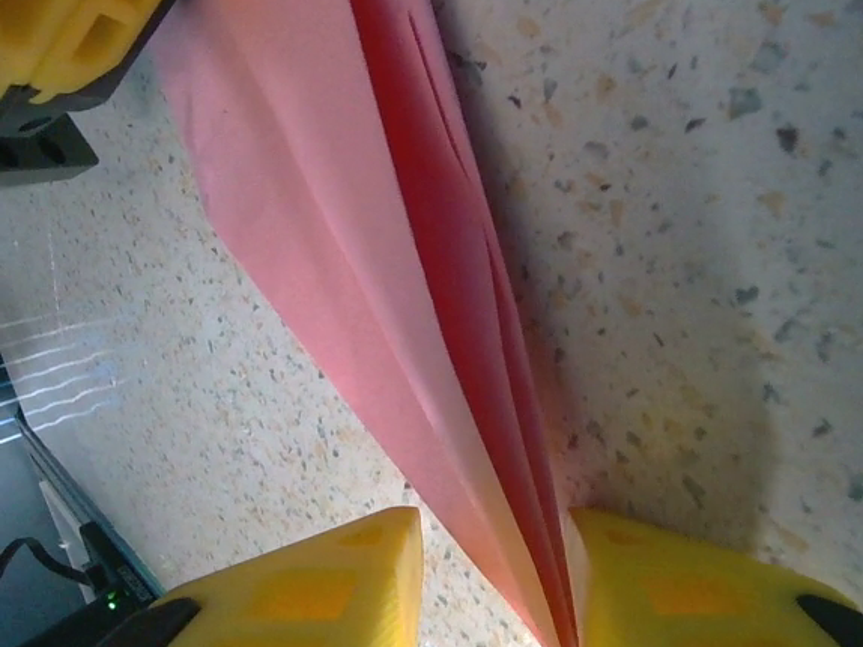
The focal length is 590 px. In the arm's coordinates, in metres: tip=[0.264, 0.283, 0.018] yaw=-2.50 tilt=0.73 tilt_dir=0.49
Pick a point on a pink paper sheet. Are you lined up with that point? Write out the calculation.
Pink paper sheet: at (308, 86)
Where the gripper would land if it went straight down: (492, 536)
Gap right in the image ≈ -0.039 m
Gap up in the image ≈ 0.068 m
Image right, in the arm's axes = (cos(yaw), sin(yaw)) = (cos(-2.50), sin(-2.50)) = (-0.801, -0.598)
Image up, in the arm's axes = (-sin(yaw), cos(yaw)) = (0.598, -0.801)
Move = gap right * image right + gap up * image up = -0.039 * (-0.801, -0.598) + 0.068 * (0.598, -0.801) = (0.072, -0.031) m
Goal = tip + move = (0.264, 0.283) + (0.072, -0.031) = (0.336, 0.252) m
Length of the move = sqrt(0.072^2 + (-0.031)^2) = 0.078 m
Lined up (within 0.02 m)? 0.078 >= 0.02, so no
